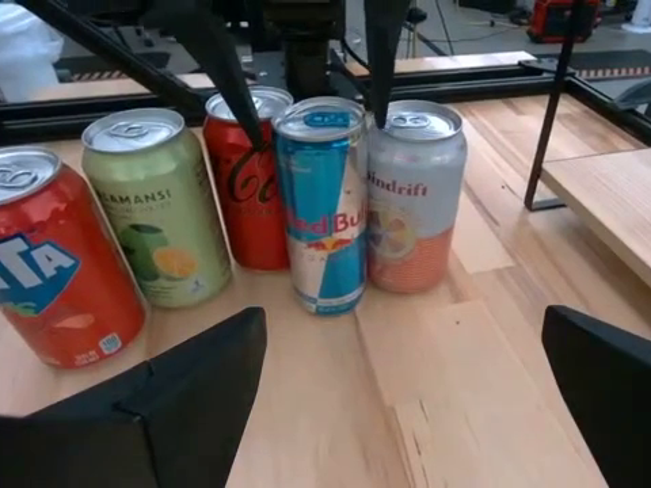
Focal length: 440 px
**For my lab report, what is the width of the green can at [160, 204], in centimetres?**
6.2 centimetres

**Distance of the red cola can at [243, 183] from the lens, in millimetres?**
279 millimetres

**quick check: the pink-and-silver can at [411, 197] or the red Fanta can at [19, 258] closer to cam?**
the red Fanta can

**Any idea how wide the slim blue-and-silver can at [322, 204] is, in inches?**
1.9 inches

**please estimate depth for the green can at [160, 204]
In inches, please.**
9.8 inches

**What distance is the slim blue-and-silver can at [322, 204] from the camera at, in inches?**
9.7 inches

